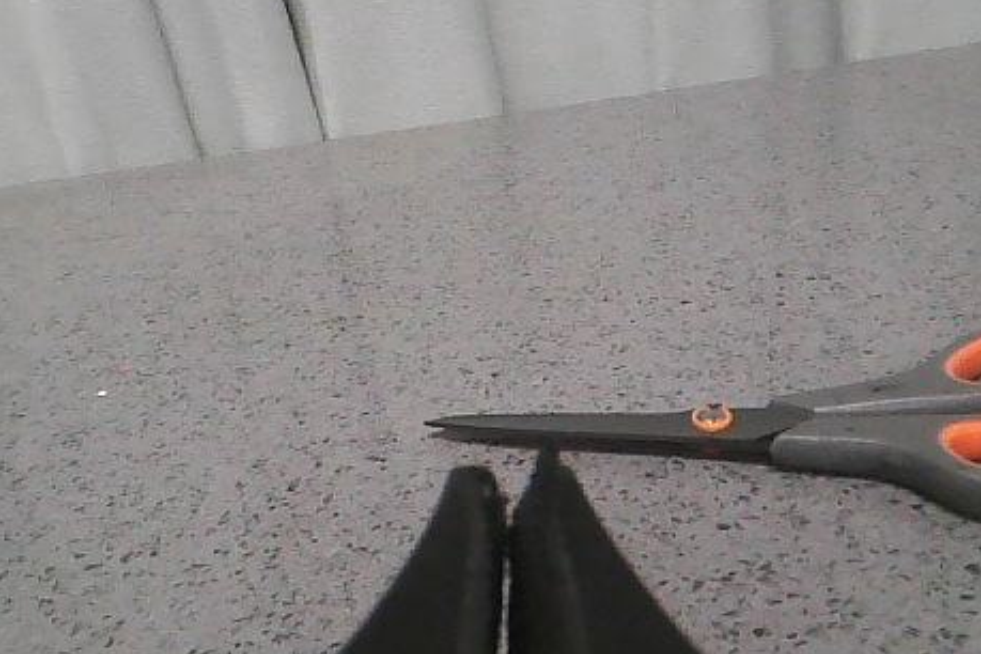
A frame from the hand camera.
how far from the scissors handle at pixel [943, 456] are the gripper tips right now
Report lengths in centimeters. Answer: About 16.4 cm.
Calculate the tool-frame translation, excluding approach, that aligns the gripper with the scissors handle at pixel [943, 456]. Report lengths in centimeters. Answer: 10.2 cm to the right and 6.0 cm down.
